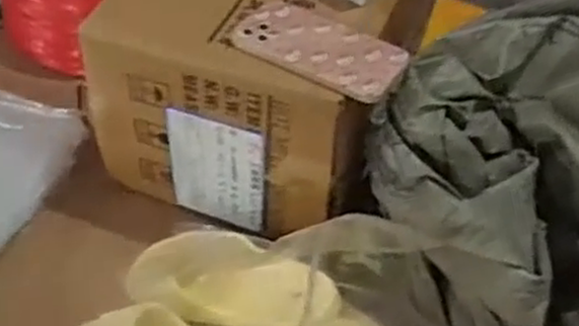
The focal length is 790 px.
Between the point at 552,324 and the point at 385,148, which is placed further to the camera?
the point at 552,324

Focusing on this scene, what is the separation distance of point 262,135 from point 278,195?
0.077 m

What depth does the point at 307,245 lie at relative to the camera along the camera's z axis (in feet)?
2.574

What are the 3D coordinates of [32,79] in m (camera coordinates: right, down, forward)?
(-0.379, -0.123, 1.148)

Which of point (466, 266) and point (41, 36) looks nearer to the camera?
point (466, 266)

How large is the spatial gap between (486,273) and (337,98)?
21.2 cm

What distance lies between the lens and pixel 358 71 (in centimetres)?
71.4

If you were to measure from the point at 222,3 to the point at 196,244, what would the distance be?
24.9 centimetres

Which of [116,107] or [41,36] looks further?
[41,36]

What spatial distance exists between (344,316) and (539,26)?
345 millimetres

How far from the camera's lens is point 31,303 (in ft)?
2.578

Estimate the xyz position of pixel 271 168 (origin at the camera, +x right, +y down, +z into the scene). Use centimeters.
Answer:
(-1.8, 0.5, 79.6)

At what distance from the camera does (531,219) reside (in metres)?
0.750

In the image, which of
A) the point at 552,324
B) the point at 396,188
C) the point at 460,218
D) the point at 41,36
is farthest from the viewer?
the point at 41,36

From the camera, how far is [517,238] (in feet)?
2.386

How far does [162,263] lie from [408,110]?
292 mm

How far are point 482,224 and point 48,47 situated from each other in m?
0.661

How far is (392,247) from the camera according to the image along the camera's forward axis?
0.777 metres

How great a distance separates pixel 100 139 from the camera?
86.8cm

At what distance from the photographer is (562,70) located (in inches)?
31.93

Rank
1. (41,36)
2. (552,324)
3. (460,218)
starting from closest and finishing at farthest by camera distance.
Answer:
(460,218), (552,324), (41,36)

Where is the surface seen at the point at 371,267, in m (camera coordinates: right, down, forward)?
(0.079, 0.102, 0.785)

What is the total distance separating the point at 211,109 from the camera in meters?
0.767
